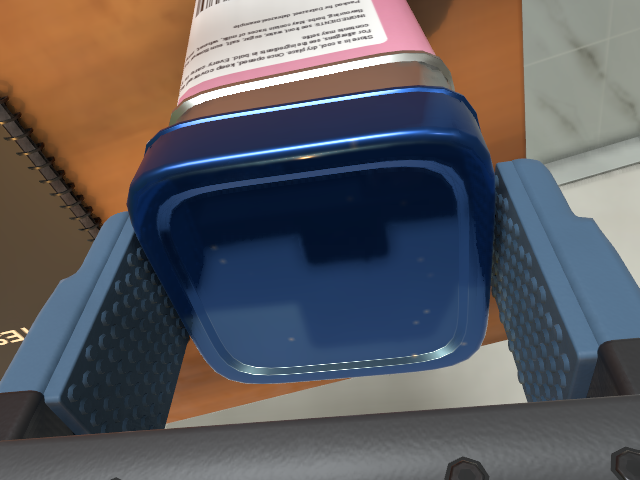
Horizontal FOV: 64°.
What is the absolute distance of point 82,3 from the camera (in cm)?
19.6

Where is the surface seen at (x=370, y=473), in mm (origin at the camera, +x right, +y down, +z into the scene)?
(6, 27, 60)

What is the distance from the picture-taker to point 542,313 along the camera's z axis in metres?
0.09

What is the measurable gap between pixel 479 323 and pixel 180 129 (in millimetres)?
84

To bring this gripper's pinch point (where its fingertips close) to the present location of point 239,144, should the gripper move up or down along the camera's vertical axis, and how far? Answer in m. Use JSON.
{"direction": "up", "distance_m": 0.020}

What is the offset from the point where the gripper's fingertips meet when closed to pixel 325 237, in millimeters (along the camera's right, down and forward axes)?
(0, -2, -21)

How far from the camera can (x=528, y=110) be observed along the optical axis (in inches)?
45.32

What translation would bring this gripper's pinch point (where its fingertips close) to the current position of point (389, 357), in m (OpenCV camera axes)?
(0.017, 0.030, 0.008)

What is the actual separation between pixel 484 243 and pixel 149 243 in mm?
72

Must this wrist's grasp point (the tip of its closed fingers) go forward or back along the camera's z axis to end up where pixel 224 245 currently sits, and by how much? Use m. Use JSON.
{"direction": "back", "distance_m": 0.019}

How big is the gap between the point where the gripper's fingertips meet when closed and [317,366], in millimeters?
35

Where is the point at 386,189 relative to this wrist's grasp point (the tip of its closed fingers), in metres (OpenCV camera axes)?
(0.012, -0.011, -0.029)

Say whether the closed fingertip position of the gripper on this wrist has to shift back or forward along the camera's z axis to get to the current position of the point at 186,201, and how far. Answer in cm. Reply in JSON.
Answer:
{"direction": "back", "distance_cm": 2.6}

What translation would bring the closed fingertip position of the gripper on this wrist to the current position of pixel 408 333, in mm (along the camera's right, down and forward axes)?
(21, 23, 0)

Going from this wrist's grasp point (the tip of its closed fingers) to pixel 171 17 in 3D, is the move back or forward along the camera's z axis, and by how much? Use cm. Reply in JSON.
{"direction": "forward", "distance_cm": 7.2}

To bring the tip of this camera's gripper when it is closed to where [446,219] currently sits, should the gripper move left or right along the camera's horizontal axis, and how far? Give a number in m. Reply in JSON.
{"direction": "right", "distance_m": 0.025}

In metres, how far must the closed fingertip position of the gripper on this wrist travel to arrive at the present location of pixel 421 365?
0.04

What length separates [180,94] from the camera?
0.14m

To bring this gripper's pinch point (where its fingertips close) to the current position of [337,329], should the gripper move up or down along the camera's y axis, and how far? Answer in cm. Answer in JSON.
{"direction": "down", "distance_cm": 2.1}

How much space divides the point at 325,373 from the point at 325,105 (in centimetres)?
7.5
